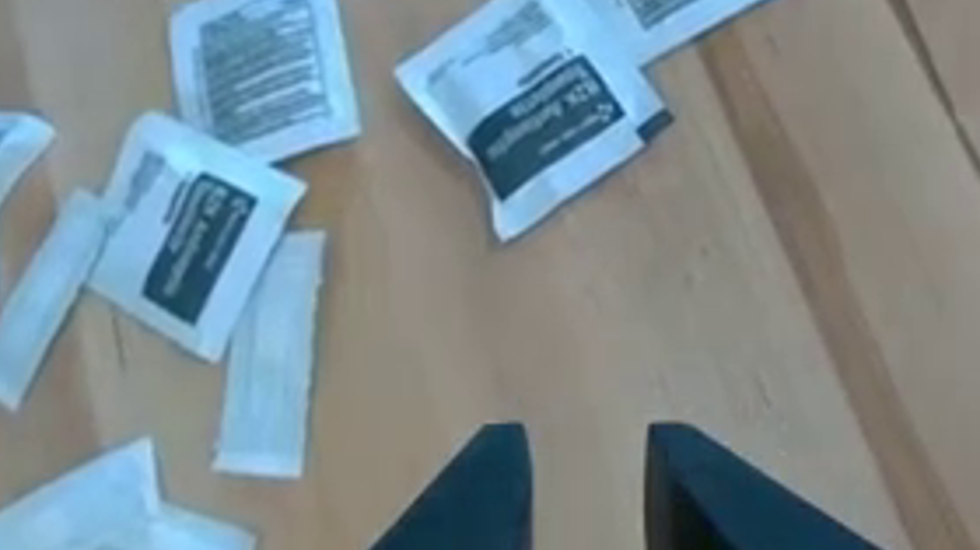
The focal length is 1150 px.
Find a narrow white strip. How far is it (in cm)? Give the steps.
Position in the image: (271, 352)
Endpoints: (258, 473), (287, 237)
Size in the image = √((287 − 258)² + (473 − 237)²) = 238 px
True size ≈ 5.9 cm
Depth = focal length × true size ÷ size in the image = 1150 × 5.9 ÷ 238 = 28.5 cm
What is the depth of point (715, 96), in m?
0.27
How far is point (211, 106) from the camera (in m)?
0.31
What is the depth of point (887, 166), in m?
0.25
